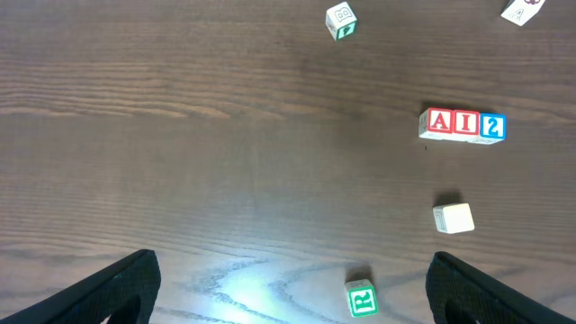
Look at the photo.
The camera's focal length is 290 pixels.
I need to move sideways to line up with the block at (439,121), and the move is 18 cm right.
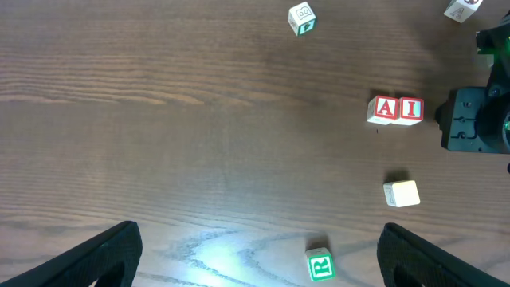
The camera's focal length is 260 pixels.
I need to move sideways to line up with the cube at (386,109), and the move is 17 cm right.
